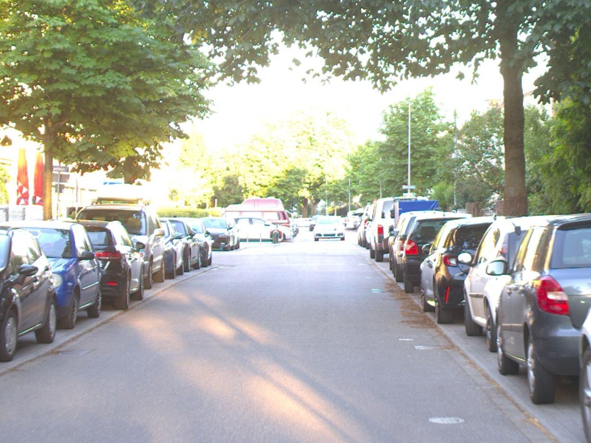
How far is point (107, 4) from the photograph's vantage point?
107 feet

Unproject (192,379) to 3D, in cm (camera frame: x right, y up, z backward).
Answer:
(-97, -149, -1538)

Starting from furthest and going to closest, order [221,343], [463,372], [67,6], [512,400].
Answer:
[67,6] > [221,343] > [463,372] > [512,400]

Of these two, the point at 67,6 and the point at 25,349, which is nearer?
the point at 25,349

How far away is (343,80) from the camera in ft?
96.8

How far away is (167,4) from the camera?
2988 centimetres

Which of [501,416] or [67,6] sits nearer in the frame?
[501,416]

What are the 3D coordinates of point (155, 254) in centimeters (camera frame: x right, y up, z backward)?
(-279, -66, -3228)

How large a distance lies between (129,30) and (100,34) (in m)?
0.59

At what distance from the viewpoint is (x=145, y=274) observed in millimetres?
26882

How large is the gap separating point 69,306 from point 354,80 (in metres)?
10.7

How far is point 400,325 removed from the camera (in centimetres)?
2278

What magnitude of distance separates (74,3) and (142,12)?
3.65 meters

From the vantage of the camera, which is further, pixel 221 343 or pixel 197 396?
pixel 221 343

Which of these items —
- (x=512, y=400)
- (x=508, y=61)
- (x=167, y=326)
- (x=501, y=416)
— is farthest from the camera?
(x=508, y=61)

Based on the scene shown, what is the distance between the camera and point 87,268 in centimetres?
2231

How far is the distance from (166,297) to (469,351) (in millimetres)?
12749

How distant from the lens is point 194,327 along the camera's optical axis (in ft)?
74.2

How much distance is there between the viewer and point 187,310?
26293mm

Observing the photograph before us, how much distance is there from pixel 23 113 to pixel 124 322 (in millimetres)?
11379

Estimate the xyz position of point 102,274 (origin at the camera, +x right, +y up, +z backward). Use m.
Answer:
(-2.74, -0.74, -23.12)

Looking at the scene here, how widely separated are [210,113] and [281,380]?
32.1 meters

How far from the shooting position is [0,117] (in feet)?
113
